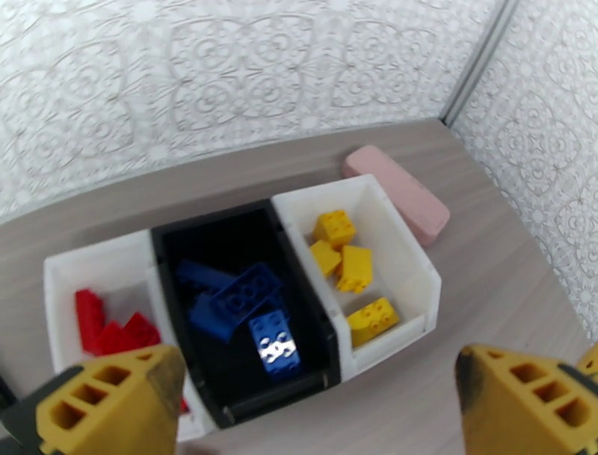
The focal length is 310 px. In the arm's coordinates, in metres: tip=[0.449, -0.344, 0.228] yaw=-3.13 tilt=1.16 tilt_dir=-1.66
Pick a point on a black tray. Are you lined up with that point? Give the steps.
Black tray: at (213, 224)
Where the gripper would land, going straight down: (269, 401)
Gap right in the image ≈ -0.063 m
Gap up in the image ≈ 0.145 m
Image right, in the arm's axes = (cos(yaw), sin(yaw)) = (cos(-3.13), sin(-3.13)) = (-1.000, -0.012)
Image up, in the arm's axes = (-sin(yaw), cos(yaw)) = (0.012, -1.000)
Move = gap right × image right + gap up × image up = -0.063 × (-1.000, -0.012) + 0.145 × (0.012, -1.000) = (0.065, -0.144) m
New position = tip + move = (0.449, -0.344) + (0.065, -0.144) = (0.514, -0.488) m
Length of the move = √(0.065² + (-0.144)²) = 0.158 m
Lined up (within 0.02 m)? 0.158 ≥ 0.02, so no
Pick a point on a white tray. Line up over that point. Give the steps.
White tray: at (418, 281)
Where the gripper would land, going straight down: (269, 401)
Gap right in the image ≈ 0.143 m
Gap up in the image ≈ 0.119 m
Image right, in the arm's axes = (cos(yaw), sin(yaw)) = (cos(-3.13), sin(-3.13)) = (-1.000, -0.012)
Image up, in the arm's axes = (-sin(yaw), cos(yaw)) = (0.012, -1.000)
Move = gap right × image right + gap up × image up = 0.143 × (-1.000, -0.012) + 0.119 × (0.012, -1.000) = (-0.142, -0.121) m
New position = tip + move = (0.449, -0.344) + (-0.142, -0.121) = (0.307, -0.465) m
Length of the move = √((-0.142)² + (-0.121)²) = 0.187 m
Lined up to begin with (within 0.02 m)? 0.187 ≥ 0.02, so no
